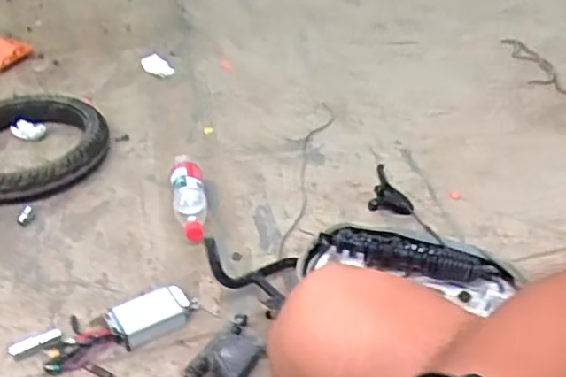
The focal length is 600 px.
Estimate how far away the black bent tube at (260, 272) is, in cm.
97.6
